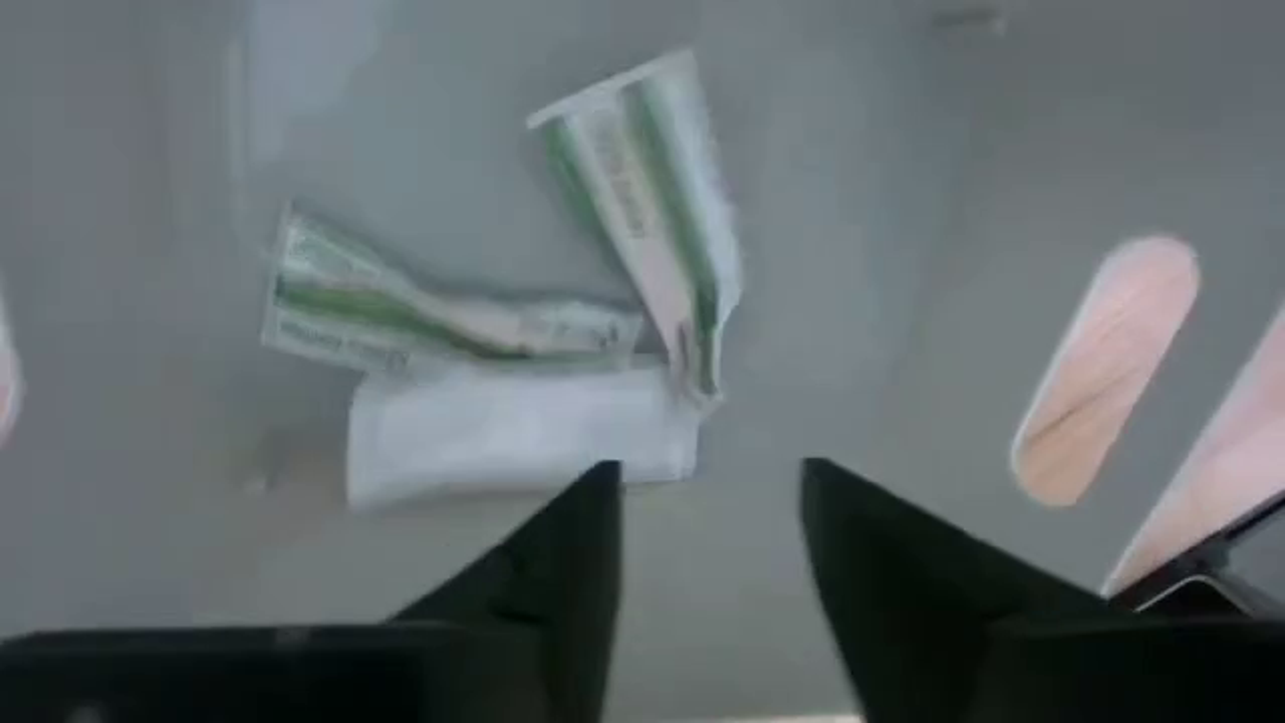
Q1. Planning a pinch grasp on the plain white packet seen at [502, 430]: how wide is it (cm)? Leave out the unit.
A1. 3.2

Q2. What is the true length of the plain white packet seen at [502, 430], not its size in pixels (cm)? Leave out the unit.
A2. 9.1

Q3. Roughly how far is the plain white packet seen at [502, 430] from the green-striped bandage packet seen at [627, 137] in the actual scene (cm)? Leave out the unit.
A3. 7.8

